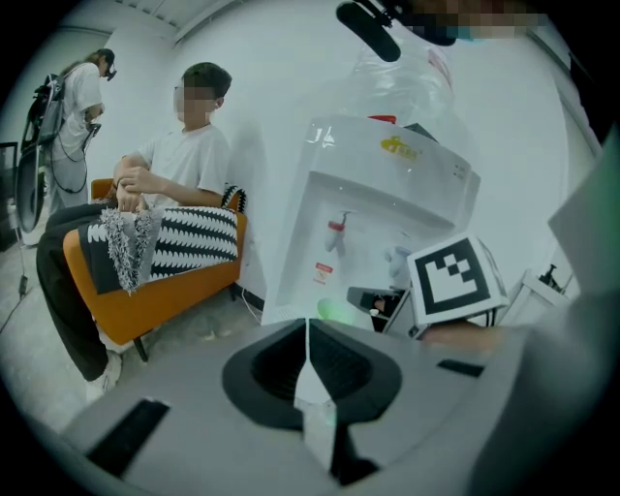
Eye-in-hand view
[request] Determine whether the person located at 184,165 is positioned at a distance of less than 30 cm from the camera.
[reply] Nope
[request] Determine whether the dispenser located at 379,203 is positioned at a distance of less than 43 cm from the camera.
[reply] Yep
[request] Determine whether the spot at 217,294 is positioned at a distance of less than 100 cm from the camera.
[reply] Yep
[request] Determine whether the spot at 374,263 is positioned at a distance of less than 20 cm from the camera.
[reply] Nope
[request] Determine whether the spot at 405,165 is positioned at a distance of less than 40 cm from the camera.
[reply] Yep
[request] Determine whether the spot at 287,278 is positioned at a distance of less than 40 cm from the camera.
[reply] Yep
